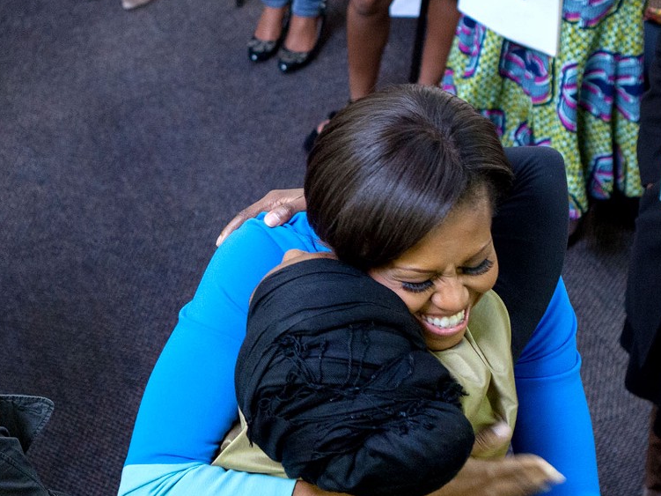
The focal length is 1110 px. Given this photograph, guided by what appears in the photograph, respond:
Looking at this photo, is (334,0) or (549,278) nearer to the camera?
(549,278)

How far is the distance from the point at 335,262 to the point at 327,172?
0.11m

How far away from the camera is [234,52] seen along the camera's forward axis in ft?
13.5

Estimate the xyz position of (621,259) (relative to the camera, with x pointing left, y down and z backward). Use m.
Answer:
(-0.87, 0.03, -3.47)

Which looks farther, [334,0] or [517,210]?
[334,0]

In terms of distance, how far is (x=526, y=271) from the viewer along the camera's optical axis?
1.49m

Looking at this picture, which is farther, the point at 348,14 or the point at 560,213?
the point at 348,14

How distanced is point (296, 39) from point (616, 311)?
149 centimetres

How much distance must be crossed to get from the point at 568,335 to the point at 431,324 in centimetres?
33

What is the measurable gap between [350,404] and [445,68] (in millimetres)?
2795

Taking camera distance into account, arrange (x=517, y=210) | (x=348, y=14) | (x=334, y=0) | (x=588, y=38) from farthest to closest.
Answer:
(x=334, y=0) > (x=348, y=14) > (x=588, y=38) > (x=517, y=210)

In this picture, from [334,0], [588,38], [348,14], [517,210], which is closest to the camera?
[517,210]

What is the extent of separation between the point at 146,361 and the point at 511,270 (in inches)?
70.4

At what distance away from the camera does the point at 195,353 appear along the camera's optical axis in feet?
4.33

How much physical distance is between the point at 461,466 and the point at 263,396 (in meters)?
0.21

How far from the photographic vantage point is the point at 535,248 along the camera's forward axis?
1.49 m

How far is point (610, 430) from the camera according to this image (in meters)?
3.03

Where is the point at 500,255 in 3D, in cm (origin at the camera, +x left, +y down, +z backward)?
(-22, 1, -149)

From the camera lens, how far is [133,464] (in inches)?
53.5

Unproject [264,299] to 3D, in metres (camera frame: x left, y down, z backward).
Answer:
(0.07, 0.05, -1.16)

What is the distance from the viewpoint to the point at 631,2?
3.02 metres

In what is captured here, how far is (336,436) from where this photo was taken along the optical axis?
1.06 meters

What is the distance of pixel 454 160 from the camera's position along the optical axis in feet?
4.04
